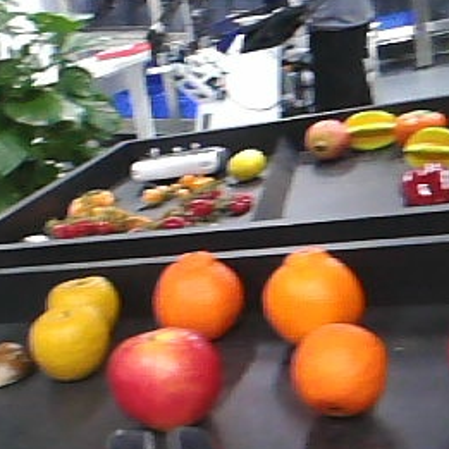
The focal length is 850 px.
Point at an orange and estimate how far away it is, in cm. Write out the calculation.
Location: (341, 369)
Endpoints: (291, 370), (386, 370)
Size in pixels = 386 - 291 = 95 px
Physical size ≈ 7.5 cm
Depth = focal length × physical size / size in pixels = 850 × 7.5 / 95 = 67.1 cm
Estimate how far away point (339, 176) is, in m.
1.467
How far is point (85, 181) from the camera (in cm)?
165.7
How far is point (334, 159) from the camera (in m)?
1.598
